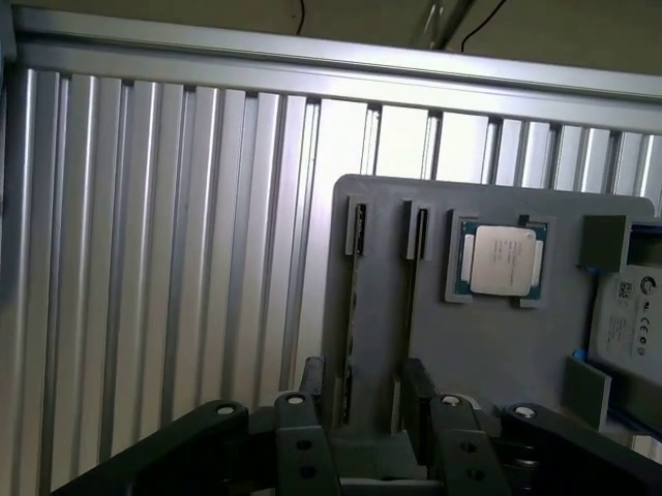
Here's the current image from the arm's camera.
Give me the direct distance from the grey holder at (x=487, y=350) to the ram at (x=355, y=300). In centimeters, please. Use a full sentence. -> The distance separating the grey holder at (x=487, y=350) and the ram at (x=355, y=300) is roughly 9.6 centimeters.
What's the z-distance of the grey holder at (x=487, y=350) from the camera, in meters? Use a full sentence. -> From the viewpoint of this photo, the grey holder at (x=487, y=350) is 0.266 meters away.
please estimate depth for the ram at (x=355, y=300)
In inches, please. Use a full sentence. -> Seen from the camera, the ram at (x=355, y=300) lies at a depth of 9.9 inches.
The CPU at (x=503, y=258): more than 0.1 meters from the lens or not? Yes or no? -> Yes.
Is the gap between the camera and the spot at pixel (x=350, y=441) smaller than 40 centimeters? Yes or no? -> Yes.
